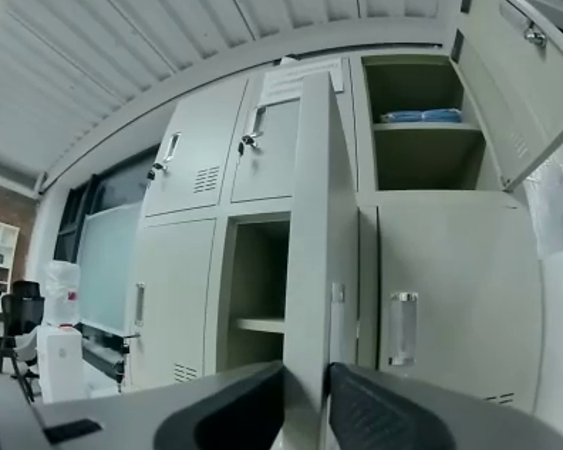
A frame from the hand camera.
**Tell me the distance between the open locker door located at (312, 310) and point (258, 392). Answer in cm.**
About 4.7 cm.

